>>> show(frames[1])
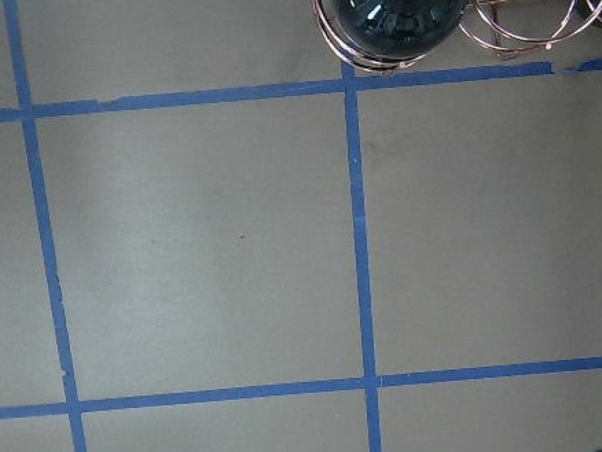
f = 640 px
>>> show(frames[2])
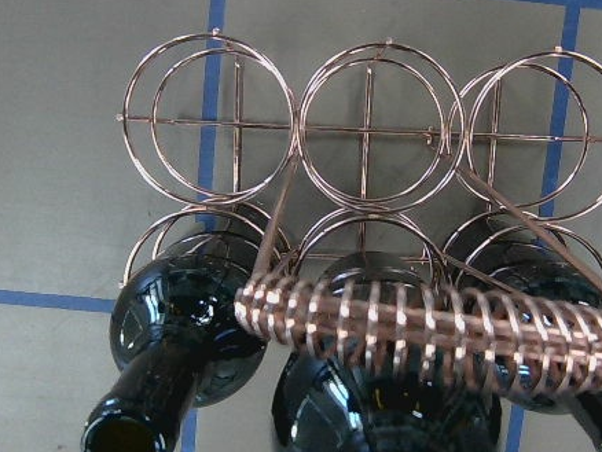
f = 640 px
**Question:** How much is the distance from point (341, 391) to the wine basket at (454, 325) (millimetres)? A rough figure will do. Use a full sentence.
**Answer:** In the real scene, point (341, 391) and the wine basket at (454, 325) are separated by 68 mm, point to point.

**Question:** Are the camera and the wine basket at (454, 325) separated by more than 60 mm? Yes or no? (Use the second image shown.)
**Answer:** Yes.

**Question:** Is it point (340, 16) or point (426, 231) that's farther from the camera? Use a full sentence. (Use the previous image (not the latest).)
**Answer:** Looking at point (340, 16) and point (426, 231), the one further back is point (426, 231).

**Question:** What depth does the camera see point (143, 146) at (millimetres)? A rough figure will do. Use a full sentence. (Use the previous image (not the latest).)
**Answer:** The camera depth at point (143, 146) is 497 mm.

